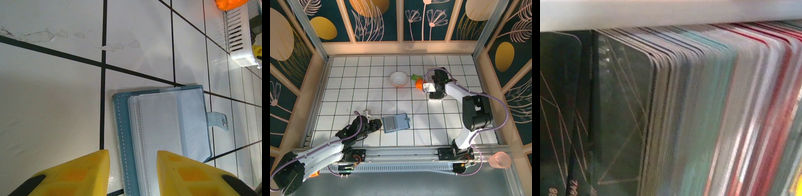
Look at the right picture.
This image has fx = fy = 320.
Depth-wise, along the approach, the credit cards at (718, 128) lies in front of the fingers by 13 millimeters.
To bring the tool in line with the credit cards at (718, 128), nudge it right.
